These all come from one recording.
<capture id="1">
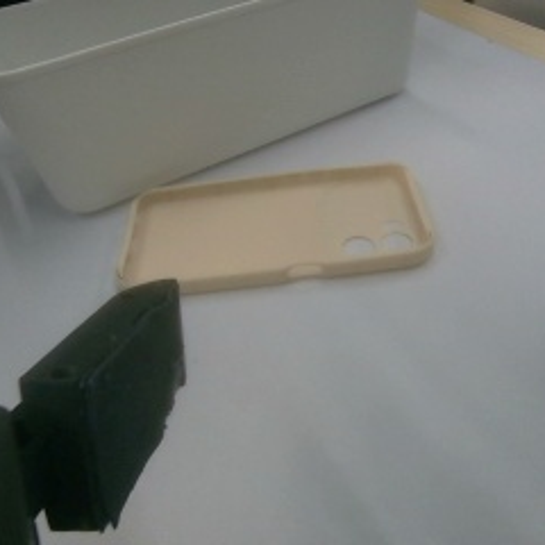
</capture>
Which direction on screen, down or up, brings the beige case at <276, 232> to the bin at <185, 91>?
up

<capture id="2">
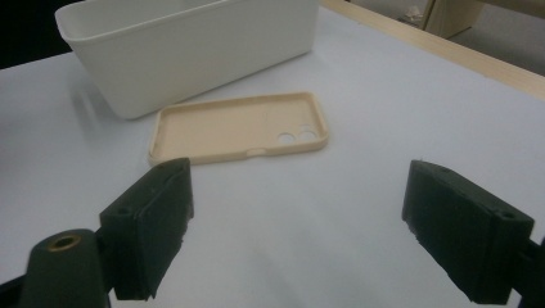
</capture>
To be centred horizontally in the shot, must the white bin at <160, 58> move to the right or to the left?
right

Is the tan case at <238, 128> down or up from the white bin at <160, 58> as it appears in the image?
down

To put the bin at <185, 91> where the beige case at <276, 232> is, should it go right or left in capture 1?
right

